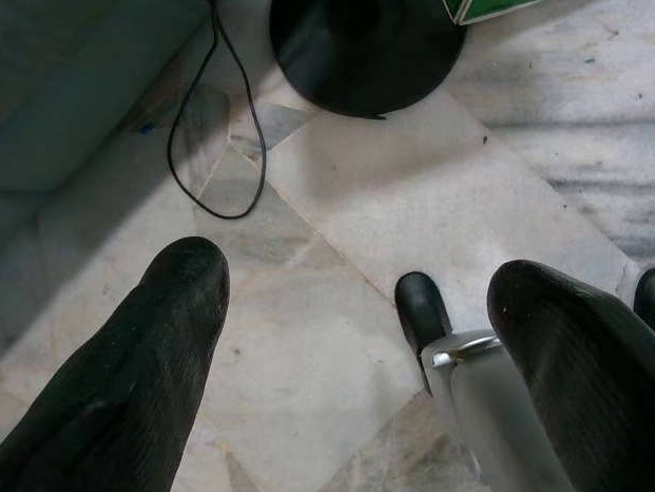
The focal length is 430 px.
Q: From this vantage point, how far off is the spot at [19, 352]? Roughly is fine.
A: Approximately 29 inches.
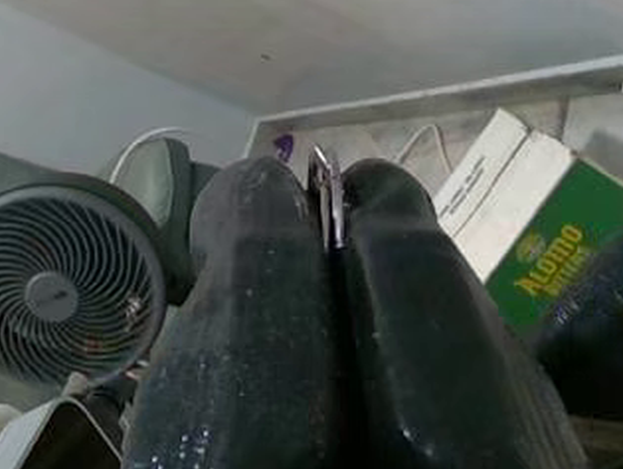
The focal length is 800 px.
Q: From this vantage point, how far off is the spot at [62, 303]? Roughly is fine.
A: Approximately 37 inches.
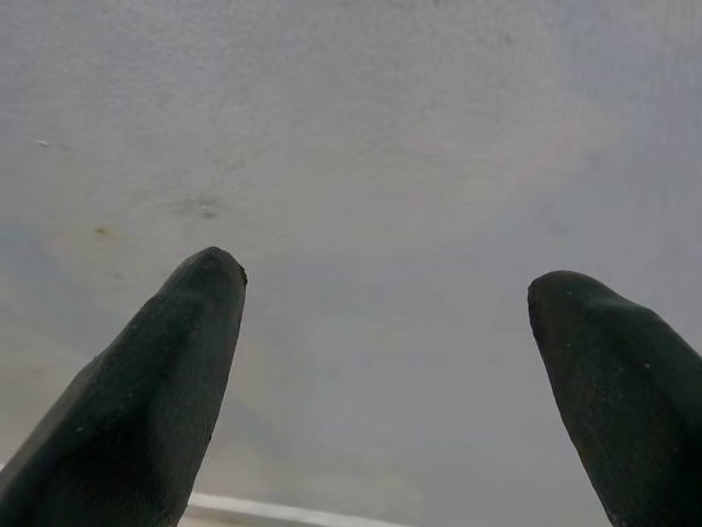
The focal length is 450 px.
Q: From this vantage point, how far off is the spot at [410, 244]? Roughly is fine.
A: Approximately 11 inches.
